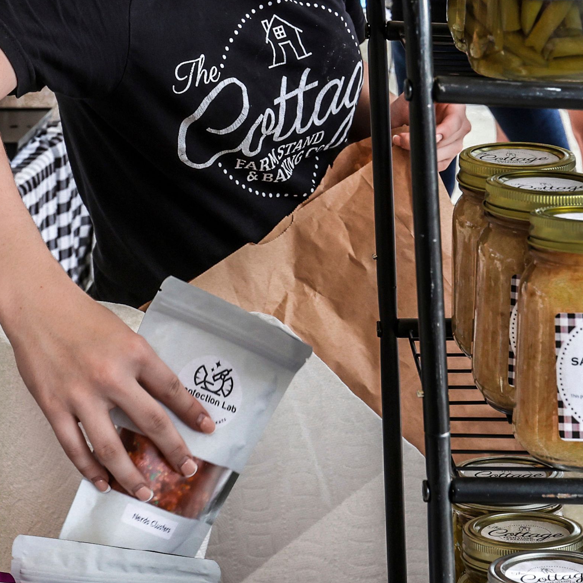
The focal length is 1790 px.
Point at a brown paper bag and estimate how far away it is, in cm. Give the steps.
Location: (338, 277)
Endpoints: (318, 186), (415, 445)
Size in the image = sqrt((415 - 318)^2 + (445 - 186)^2) = 277 px
True size ≈ 19.2 cm
Distance = focal length * true size / size in the image = 1790 * 19.2 / 277 = 124.1 cm
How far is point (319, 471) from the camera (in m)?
1.220
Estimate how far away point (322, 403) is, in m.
1.213
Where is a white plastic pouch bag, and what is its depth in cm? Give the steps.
Location: (231, 400)
Endpoints: (131, 546), (245, 311)
Size in the image = sqrt((245 - 131)^2 + (546 - 311)^2) = 261 px
True size ≈ 15.6 cm
Distance = focal length * true size / size in the image = 1790 * 15.6 / 261 = 107.0 cm
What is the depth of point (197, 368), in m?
1.068
